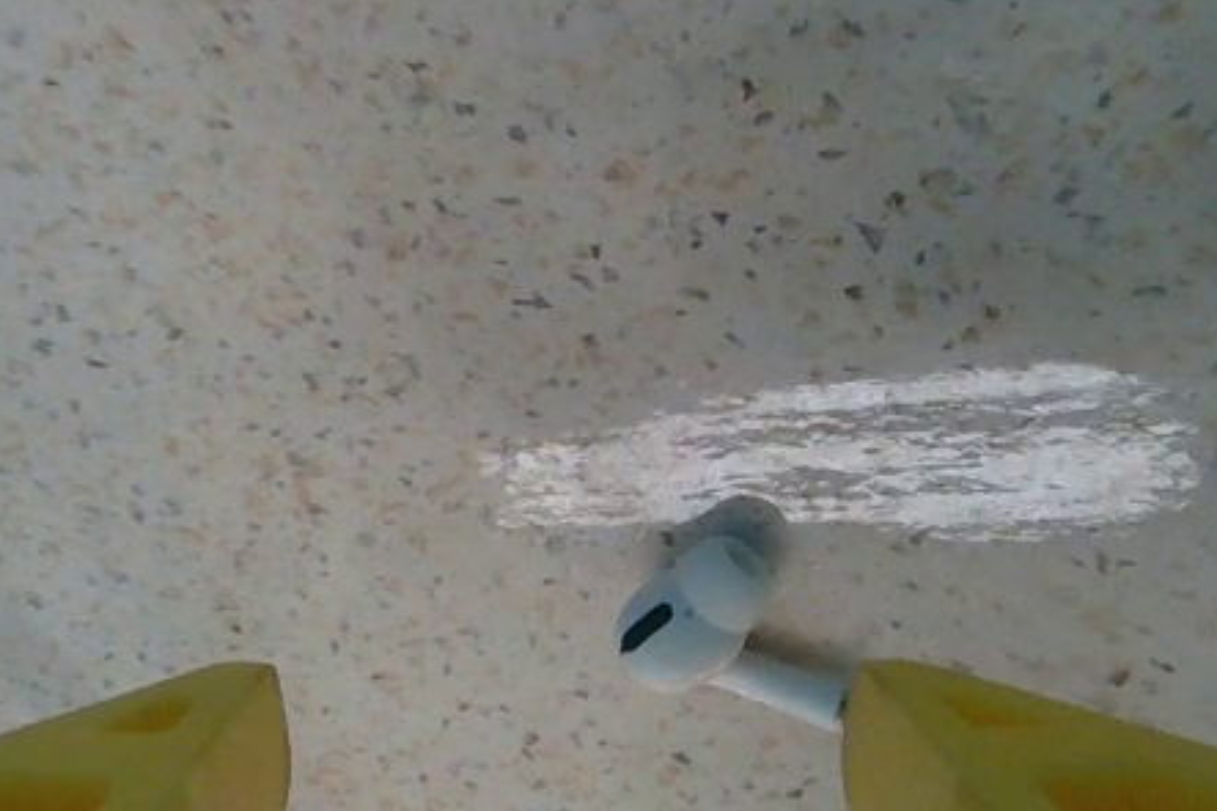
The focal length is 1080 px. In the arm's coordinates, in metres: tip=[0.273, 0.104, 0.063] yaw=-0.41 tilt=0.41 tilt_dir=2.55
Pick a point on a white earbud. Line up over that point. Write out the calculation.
White earbud: at (688, 622)
Going straight down, the gripper lands at: (725, 439)
Offset right in the picture ≈ -0.001 m
Offset up in the picture ≈ -0.021 m
Picture right, in the arm's axes = (cos(yaw), sin(yaw)) = (cos(-0.41), sin(-0.41)) = (0.917, -0.399)
Picture up, in the arm's axes = (-sin(yaw), cos(yaw)) = (0.399, 0.917)
Move = offset right · picture right + offset up · picture up = -0.001 · (0.917, -0.399) + (-0.021) · (0.399, 0.917) = (-0.009, -0.019) m
New position = tip + move = (0.273, 0.104) + (-0.009, -0.019) = (0.264, 0.085) m
Distance to move = √((-0.009)² + (-0.019)²) = 0.021 m
Lined up before moving (within 0.02 m)? 0.021 ≥ 0.02, so no
